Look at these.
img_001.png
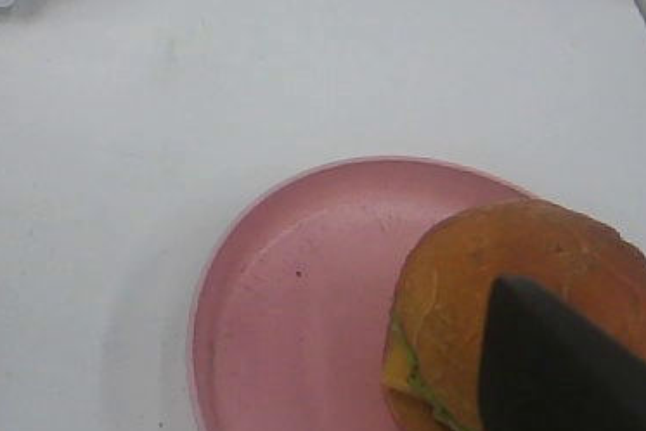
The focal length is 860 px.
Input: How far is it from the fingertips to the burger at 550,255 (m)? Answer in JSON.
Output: {"estimate_m": 0.210}
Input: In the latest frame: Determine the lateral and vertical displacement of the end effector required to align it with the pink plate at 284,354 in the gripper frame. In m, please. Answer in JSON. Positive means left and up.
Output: {"left_m": -0.023, "up_m": -0.158}
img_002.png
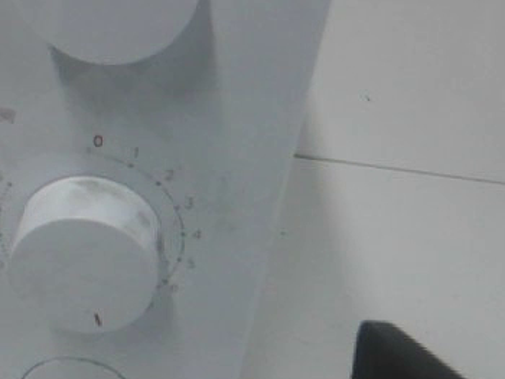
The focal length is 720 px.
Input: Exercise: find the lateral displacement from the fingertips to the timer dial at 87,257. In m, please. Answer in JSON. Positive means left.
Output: {"left_m": 0.017}
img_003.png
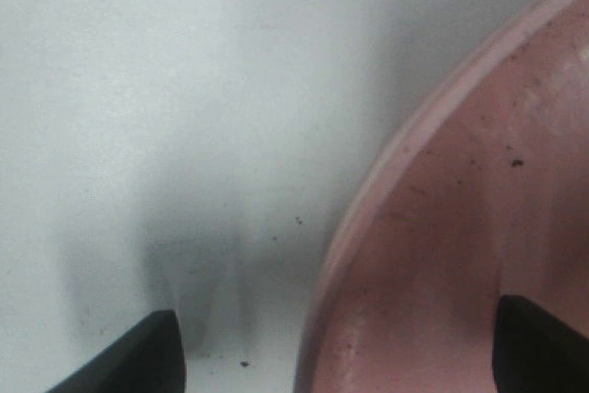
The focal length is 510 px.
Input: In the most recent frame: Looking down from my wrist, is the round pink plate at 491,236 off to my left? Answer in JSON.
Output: {"estimate": false}
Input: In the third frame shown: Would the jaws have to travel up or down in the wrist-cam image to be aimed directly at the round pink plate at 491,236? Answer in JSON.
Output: {"estimate": "up"}
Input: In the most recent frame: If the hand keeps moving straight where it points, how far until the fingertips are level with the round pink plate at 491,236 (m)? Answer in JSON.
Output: {"estimate_m": 0.006}
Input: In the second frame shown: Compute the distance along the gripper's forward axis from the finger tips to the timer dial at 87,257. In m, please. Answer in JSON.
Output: {"estimate_m": 0.052}
